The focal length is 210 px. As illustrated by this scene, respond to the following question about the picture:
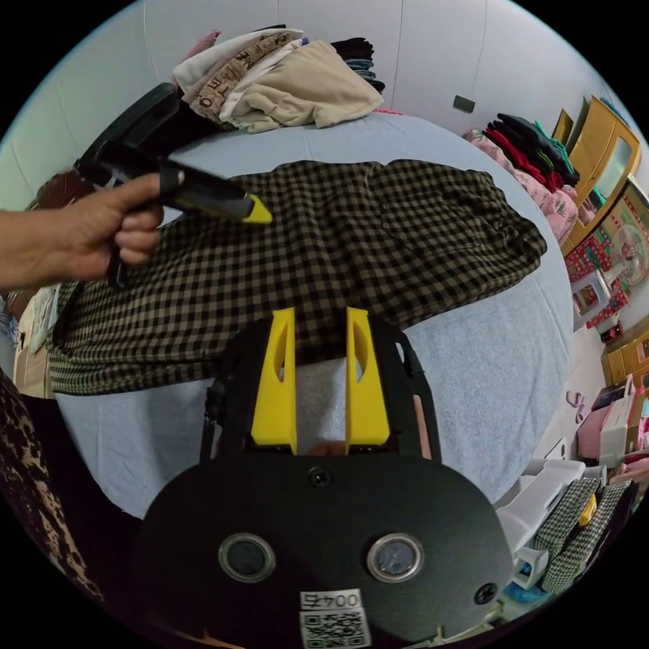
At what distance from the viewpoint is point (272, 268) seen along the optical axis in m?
0.242

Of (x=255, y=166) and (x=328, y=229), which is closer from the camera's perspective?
(x=328, y=229)

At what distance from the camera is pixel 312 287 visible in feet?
0.754

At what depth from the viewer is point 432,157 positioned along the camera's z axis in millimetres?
428

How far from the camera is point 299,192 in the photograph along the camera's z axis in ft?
0.968

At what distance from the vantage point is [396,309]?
222mm

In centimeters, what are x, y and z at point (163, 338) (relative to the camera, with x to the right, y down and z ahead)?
(-20.3, 1.8, 21.2)

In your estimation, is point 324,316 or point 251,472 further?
point 324,316

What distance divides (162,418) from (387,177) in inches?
19.00

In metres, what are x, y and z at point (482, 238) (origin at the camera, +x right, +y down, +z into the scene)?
(0.253, -0.138, 0.255)

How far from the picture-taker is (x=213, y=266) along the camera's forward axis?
246mm

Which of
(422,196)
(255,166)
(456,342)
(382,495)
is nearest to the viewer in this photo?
(382,495)

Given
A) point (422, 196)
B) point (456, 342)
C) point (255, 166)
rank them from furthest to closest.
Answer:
point (255, 166)
point (422, 196)
point (456, 342)

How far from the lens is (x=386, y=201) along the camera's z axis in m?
0.292

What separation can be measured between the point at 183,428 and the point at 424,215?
439 mm

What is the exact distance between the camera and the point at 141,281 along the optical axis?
24.6 cm

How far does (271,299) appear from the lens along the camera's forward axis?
0.228m

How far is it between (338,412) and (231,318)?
0.510 ft

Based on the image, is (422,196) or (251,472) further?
(422,196)

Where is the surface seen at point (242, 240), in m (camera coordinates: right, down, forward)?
(-0.115, -0.118, 0.262)

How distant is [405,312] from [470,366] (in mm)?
105

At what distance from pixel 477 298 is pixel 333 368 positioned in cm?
22.1

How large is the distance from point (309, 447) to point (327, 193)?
35.5cm
